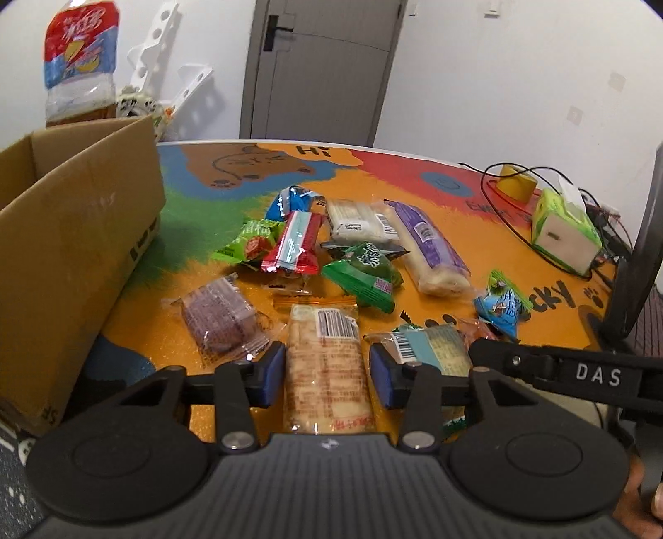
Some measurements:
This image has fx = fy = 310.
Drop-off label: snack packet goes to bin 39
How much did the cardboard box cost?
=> Can't tell from the photo.
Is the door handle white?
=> No, it's black.
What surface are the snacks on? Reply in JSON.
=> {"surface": "colorful painted tabletop"}
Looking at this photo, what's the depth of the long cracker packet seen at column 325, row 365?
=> About 13.7 cm.
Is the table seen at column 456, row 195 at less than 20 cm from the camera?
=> No.
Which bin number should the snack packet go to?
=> The snack packet should go to bin 39.
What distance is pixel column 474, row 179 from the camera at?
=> About 52.1 cm.
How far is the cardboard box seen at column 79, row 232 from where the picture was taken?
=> About 11.4 cm.
